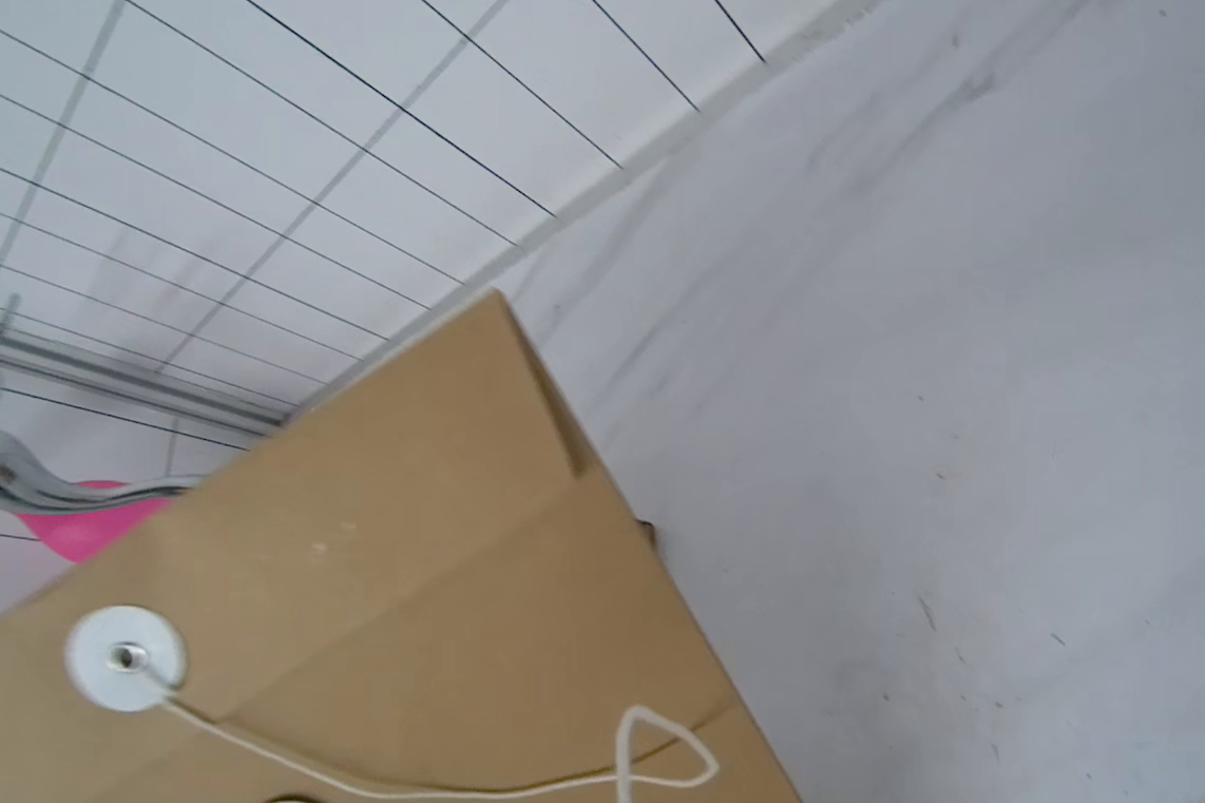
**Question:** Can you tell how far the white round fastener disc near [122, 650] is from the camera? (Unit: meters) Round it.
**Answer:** 0.17 m

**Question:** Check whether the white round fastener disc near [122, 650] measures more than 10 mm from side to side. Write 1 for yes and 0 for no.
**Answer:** 1

